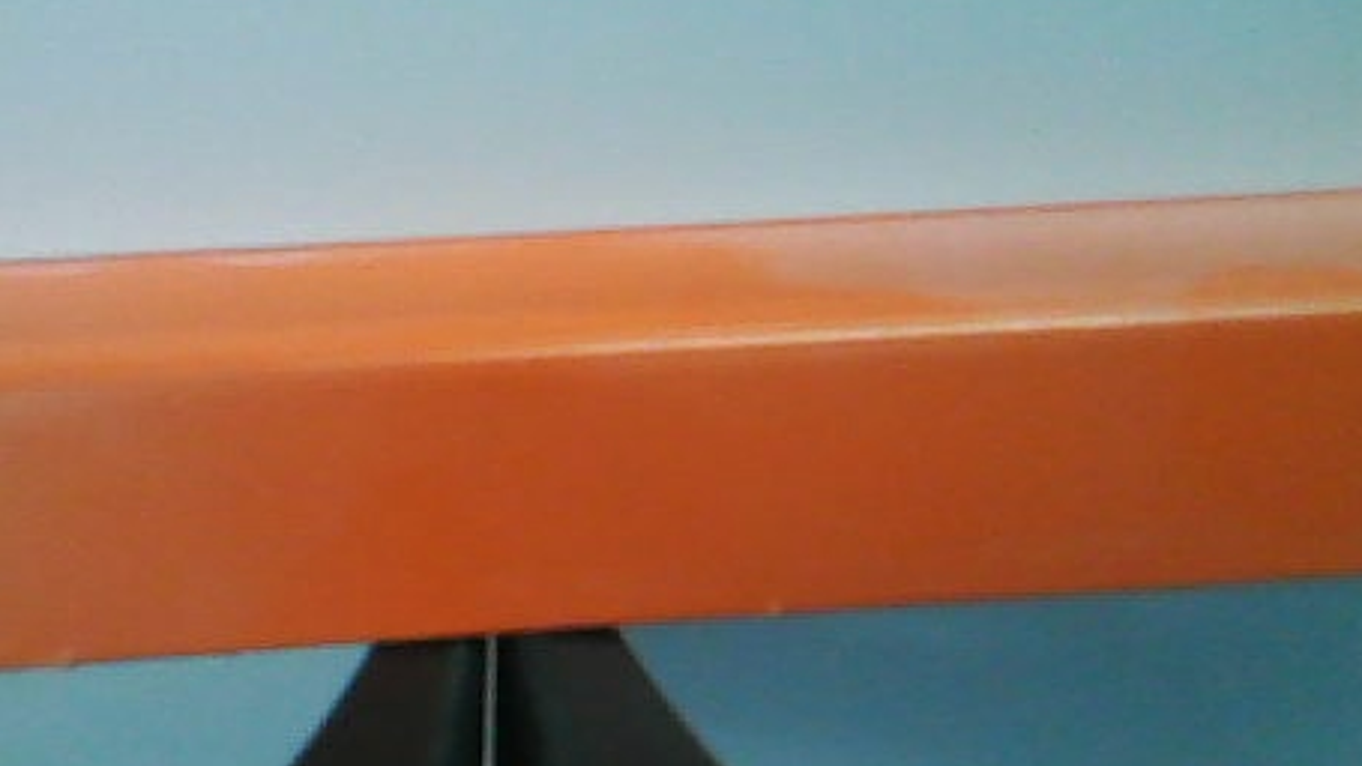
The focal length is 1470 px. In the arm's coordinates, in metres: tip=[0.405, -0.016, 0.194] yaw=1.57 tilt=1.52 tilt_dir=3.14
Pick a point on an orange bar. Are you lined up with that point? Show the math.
Orange bar: pixel (525, 438)
Spot straight below the gripper: (492, 647)
Gap right in the image: about 0.003 m
Gap up in the image: about -0.010 m, after correcting for the viewing angle (in raw pixels, the point is above the landing spot)
Image right, in the arm's axes = (cos(yaw), sin(yaw)) = (cos(1.57), sin(1.57)) = (0.001, 1.000)
Image up, in the arm's axes = (-sin(yaw), cos(yaw)) = (-1.000, 0.001)
Move = gap right * image right + gap up * image up = 0.003 * (0.001, 1.000) + (-0.010) * (-1.000, 0.001) = (0.010, 0.003) m
Goal = tip + move = (0.405, -0.016) + (0.010, 0.003) = (0.415, -0.013) m
Length of the move = sqrt(0.010^2 + 0.003^2) = 0.010 m
Lined up (within 0.02 m)? 0.010 < 0.02, so yes
